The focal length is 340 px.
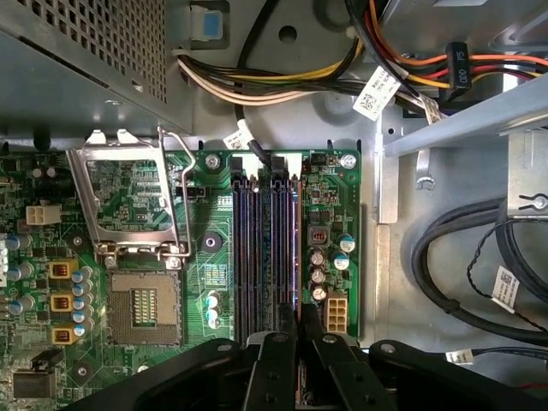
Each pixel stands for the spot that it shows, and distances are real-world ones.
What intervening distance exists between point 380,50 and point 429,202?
0.092 m

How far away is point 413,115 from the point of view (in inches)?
7.07

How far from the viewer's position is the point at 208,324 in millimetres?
187

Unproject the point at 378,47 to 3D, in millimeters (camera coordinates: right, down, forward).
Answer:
(44, -68, 141)

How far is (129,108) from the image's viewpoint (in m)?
0.124

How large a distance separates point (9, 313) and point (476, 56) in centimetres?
27.9

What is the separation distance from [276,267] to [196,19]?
0.143 metres

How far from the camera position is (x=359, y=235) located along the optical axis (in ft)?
0.593

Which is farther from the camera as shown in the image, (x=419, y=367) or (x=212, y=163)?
(x=212, y=163)

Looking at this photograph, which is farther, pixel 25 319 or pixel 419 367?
pixel 25 319

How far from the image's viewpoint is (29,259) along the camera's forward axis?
18.8 cm

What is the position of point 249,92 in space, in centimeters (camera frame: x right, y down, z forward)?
(-1.3, -6.1, 17.6)

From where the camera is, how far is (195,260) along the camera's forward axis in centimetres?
18.5

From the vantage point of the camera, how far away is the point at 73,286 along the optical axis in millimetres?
180

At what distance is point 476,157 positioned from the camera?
0.617 feet

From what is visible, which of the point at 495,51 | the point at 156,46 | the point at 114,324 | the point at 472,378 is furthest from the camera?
the point at 114,324

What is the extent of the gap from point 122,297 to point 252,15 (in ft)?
0.561

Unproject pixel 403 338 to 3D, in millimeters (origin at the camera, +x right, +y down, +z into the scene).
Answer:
(76, 76, 198)

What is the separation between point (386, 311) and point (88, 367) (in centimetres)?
17.4

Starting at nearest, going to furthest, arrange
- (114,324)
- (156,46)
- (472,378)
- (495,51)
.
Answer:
(472,378)
(156,46)
(495,51)
(114,324)

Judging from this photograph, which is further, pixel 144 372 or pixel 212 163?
pixel 212 163

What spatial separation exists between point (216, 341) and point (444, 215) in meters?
0.145

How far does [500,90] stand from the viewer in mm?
176
